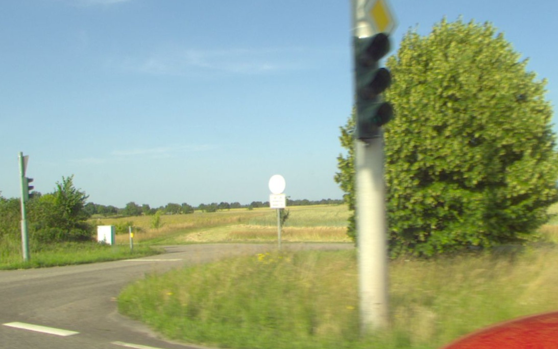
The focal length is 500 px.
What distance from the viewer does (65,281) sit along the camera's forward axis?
12999 millimetres

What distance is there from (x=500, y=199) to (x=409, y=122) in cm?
314

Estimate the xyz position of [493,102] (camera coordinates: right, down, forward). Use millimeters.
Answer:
(5766, -1821, 13772)

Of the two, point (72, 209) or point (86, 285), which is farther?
point (72, 209)

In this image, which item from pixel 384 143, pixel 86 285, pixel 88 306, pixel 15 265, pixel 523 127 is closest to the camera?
pixel 384 143

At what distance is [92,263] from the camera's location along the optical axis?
18713mm

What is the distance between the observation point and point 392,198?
44.4ft

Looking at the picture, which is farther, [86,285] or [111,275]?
[111,275]

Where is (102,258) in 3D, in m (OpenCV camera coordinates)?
(-7.18, 3.32, 20.12)

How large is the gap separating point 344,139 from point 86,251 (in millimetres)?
14375

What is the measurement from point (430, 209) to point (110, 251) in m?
15.3

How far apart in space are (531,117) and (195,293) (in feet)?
33.0

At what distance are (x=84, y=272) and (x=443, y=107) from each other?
1153 centimetres

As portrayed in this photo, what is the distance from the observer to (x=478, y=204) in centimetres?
1325

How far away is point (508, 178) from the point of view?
13240mm

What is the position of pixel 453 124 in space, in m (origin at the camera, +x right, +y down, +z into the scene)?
(4.55, -1.24, 13.28)

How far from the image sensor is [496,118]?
13.4m

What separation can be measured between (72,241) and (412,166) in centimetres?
1790

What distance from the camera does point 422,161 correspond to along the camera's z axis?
531 inches

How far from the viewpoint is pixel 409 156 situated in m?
13.6

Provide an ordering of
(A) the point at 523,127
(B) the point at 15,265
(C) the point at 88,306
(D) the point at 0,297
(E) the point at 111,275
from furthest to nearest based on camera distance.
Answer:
(B) the point at 15,265 > (E) the point at 111,275 > (A) the point at 523,127 > (D) the point at 0,297 > (C) the point at 88,306

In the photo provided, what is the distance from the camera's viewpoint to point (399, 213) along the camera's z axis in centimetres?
1330

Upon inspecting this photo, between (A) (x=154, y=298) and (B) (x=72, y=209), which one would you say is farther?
(B) (x=72, y=209)
